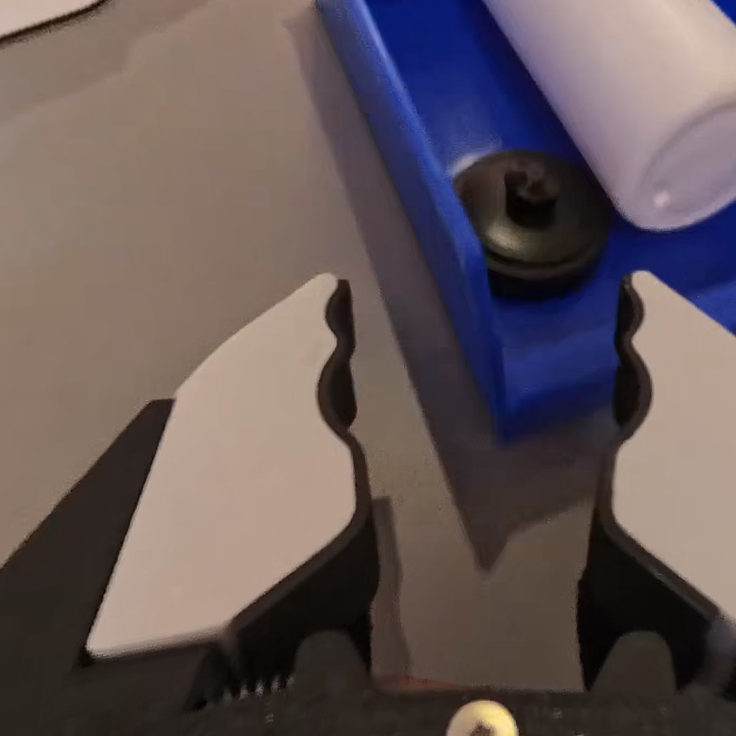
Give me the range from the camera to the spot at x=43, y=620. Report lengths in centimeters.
7.2 cm from the camera.
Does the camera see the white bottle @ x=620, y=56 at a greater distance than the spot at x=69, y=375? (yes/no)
no
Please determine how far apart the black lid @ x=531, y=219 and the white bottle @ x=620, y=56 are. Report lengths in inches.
I get 2.6 in.
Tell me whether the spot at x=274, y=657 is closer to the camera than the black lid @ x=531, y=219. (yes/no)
yes
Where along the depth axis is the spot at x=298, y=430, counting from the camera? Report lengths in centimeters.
The spot at x=298, y=430 sits about 8.9 cm away.
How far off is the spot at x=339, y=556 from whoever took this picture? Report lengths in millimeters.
About 72 mm.
